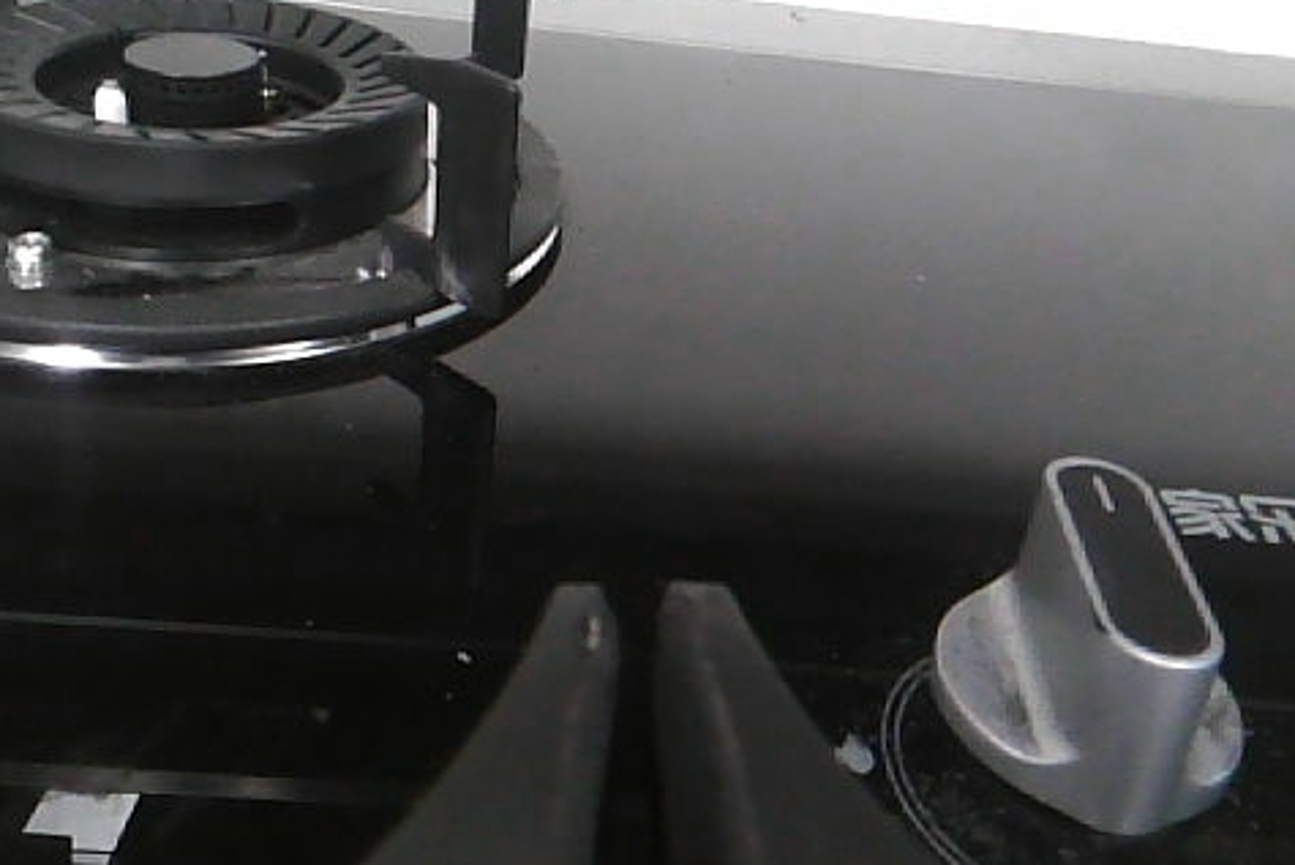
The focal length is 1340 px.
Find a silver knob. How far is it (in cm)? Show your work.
Position in the image: (1091, 650)
Opposite edges: (1022, 794), (1185, 555)
Size in the image = √((1185 - 1022)² + (794 - 555)²) = 289 px
Actual size ≈ 3.9 cm
Depth = focal length × actual size / size in the image = 1340 × 3.9 / 289 = 18.1 cm
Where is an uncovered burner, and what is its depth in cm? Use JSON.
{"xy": [181, 137], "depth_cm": 27.9}
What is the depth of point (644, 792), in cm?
18.8
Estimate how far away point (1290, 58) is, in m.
0.59
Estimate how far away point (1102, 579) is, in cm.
17.5
